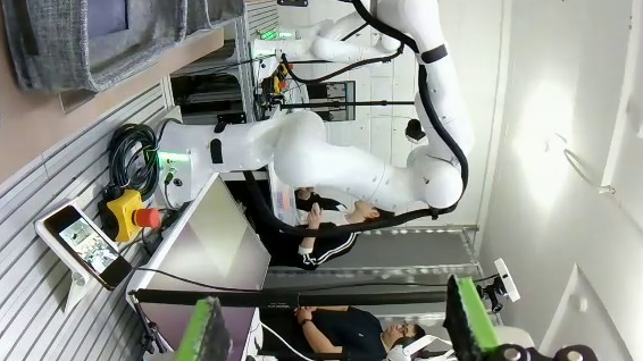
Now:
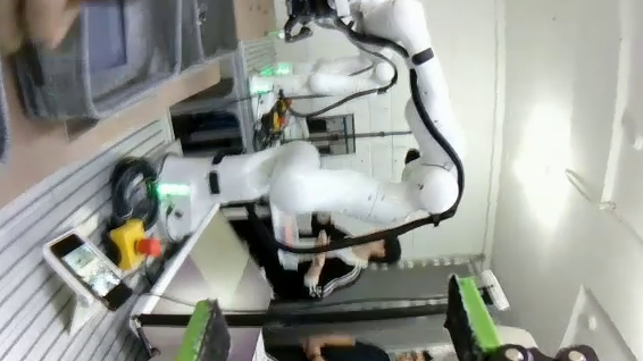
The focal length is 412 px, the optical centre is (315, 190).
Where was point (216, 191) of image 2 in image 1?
[218, 160]
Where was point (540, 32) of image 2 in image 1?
[548, 10]
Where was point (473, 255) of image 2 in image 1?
[466, 226]
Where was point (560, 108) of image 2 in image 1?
[565, 88]
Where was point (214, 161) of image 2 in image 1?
[216, 129]
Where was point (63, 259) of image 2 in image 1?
[58, 235]
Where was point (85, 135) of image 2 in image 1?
[82, 106]
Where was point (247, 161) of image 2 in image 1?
[250, 130]
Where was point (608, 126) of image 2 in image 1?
[613, 111]
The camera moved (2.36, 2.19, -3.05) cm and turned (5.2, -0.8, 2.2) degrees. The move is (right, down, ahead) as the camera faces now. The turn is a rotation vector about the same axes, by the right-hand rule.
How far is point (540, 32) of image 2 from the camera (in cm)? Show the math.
Same point in image 1: (548, 10)
Lens distortion: too large to triangulate
Depth by eye ~ 246.2 cm
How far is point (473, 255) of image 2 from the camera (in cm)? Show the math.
Same point in image 1: (466, 226)
Lens distortion: too large to triangulate
Depth by eye ~ 390.9 cm
